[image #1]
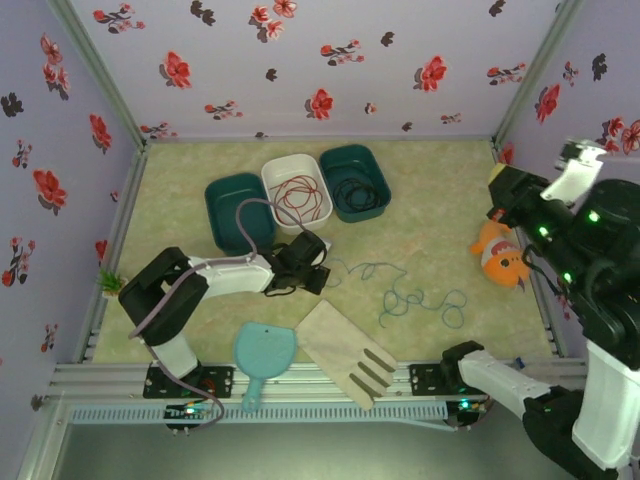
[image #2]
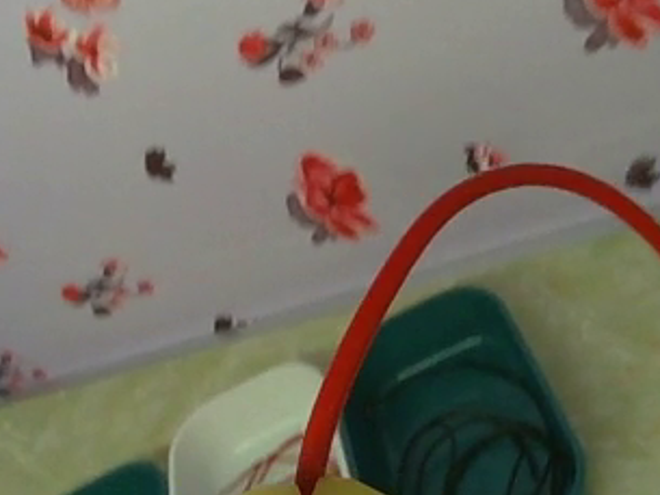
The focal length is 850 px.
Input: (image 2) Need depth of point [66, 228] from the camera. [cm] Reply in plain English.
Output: 90.5 cm.
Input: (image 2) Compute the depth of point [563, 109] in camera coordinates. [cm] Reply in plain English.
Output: 75.6 cm or so.
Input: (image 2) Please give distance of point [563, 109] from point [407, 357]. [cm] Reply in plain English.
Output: They're about 26.4 cm apart.
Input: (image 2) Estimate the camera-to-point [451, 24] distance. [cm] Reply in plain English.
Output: Approximately 70.8 cm.
